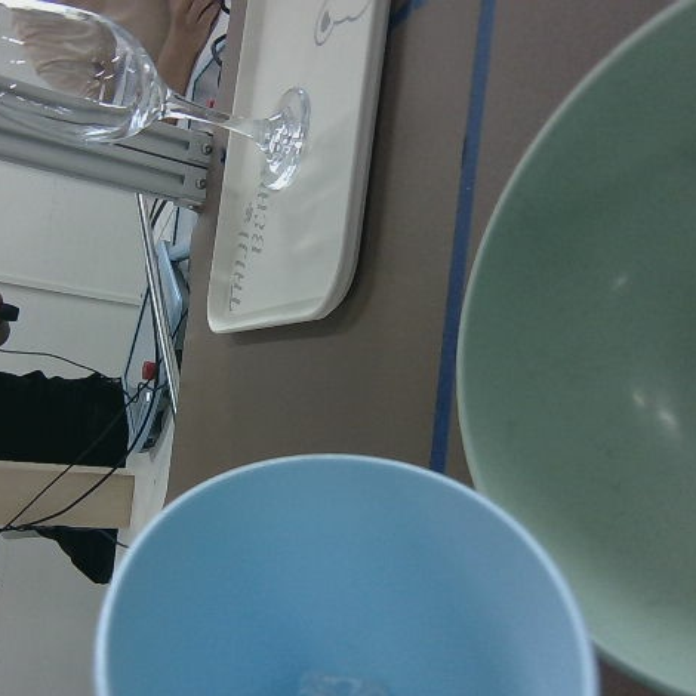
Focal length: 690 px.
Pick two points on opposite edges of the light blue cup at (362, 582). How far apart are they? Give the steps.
Physical size ~ 8.1 cm
Opposite edges: (113, 582), (563, 582)
Size in the image = 563 - 113 = 450 px
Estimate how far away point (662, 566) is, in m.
0.160
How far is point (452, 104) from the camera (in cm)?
30.4
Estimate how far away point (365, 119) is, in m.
0.359
